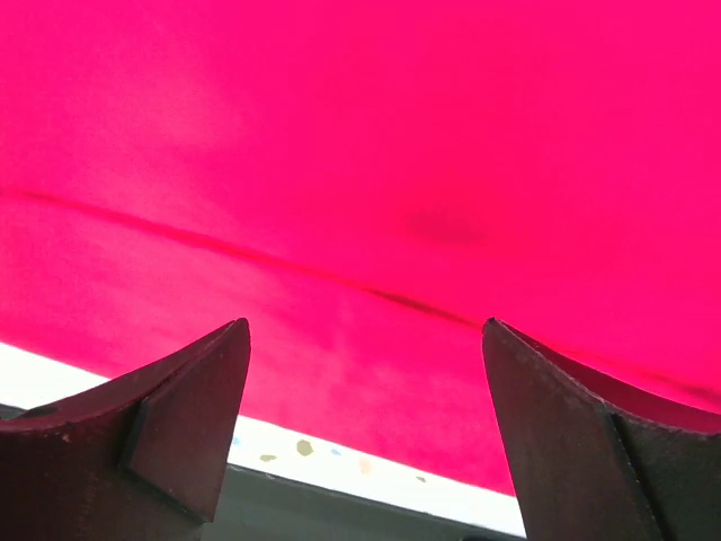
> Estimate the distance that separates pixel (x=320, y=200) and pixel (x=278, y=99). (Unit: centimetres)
About 4.5 centimetres
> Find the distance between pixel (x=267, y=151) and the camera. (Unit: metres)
About 0.192 metres
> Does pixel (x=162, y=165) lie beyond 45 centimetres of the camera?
No
